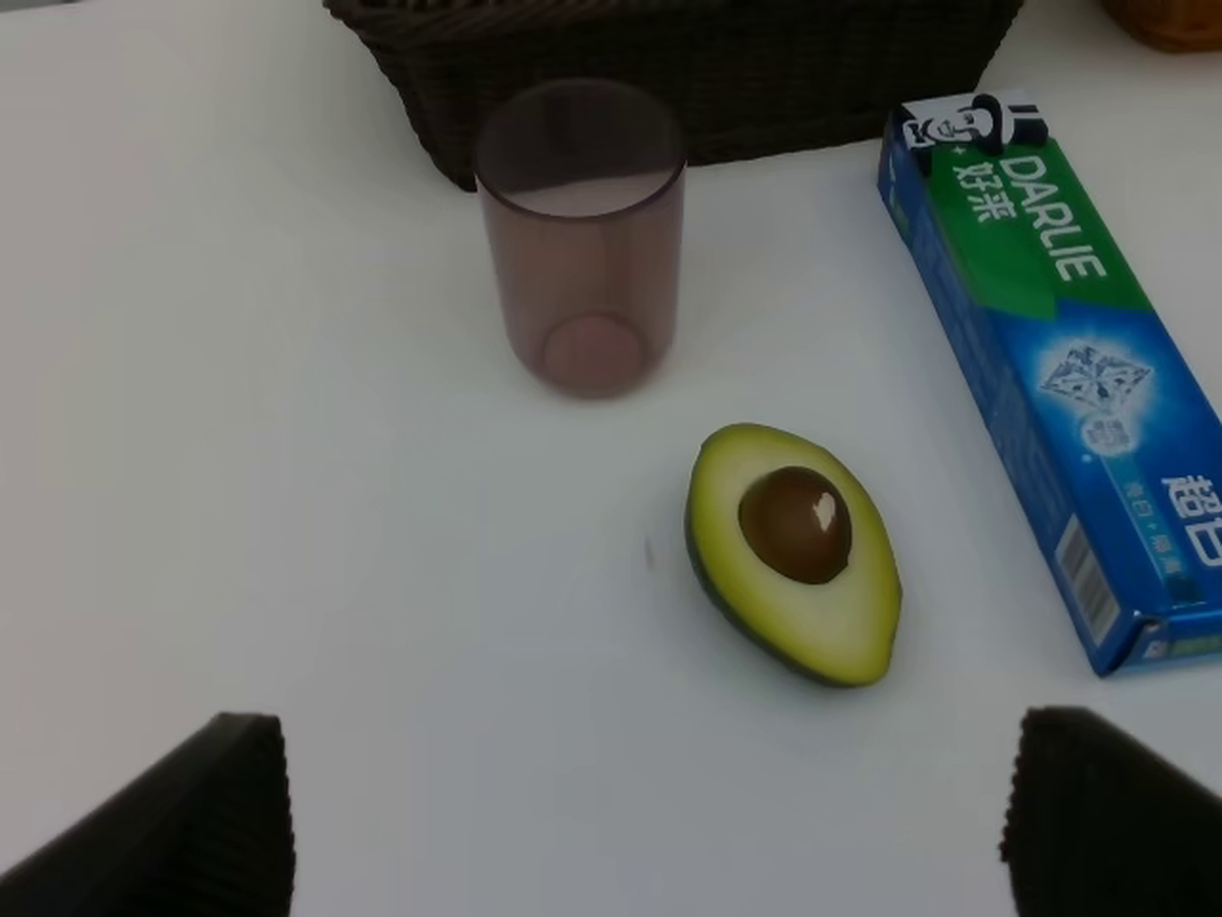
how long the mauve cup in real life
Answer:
0.108 meters
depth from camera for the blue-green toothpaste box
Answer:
0.369 meters
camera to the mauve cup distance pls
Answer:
0.390 meters
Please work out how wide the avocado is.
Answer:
0.081 meters
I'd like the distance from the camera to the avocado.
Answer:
0.347 meters
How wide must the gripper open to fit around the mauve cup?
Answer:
0.063 meters
